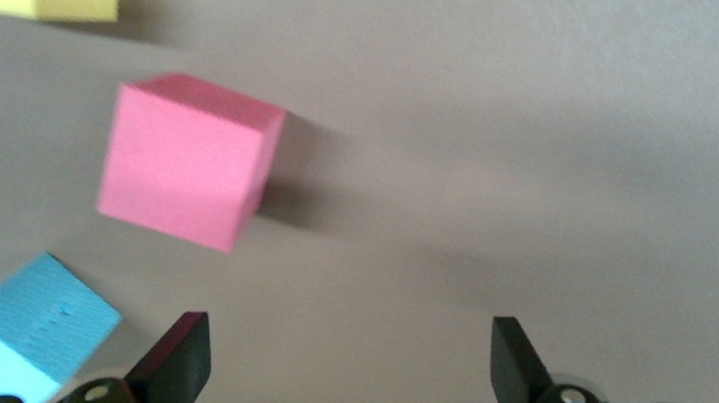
(1) For an arm entering from the left edge of the camera's view, which of the light-blue foam cube @ (46,322) or the pink cube @ (192,147) is first in line?
Solution: the light-blue foam cube
(2) Which direction, right or left, must x grow across the image so that the light-blue foam cube @ (46,322) gets a smaller x than the pink cube @ (192,147)?
Solution: right
